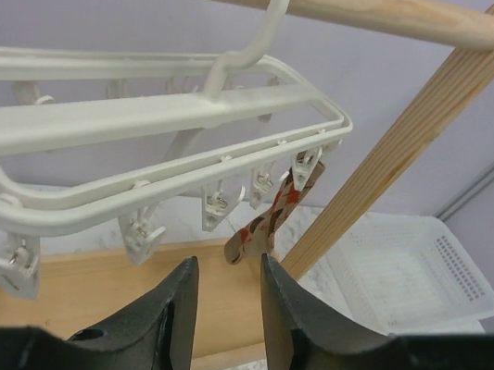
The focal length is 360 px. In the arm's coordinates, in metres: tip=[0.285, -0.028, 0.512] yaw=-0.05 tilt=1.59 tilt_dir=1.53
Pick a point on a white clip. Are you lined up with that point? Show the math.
White clip: at (217, 208)
Going straight down, the gripper lands: below the image
Gap right in the image ≈ 0.013 m
Gap up in the image ≈ 0.103 m
Image right, in the arm's axes = (cos(yaw), sin(yaw)) = (cos(-0.05), sin(-0.05)) = (0.999, -0.050)
Image up, in the arm's axes = (-sin(yaw), cos(yaw)) = (0.050, 0.999)
Move = gap right · image right + gap up · image up = 0.013 · (0.999, -0.050) + 0.103 · (0.050, 0.999) = (0.018, 0.102) m
Target = tip + move = (0.285, -0.028) + (0.018, 0.102) = (0.303, 0.074) m
Length of the move = √(0.018² + 0.102²) = 0.104 m
Lined up (within 0.02 m)? 0.104 ≥ 0.02, so no
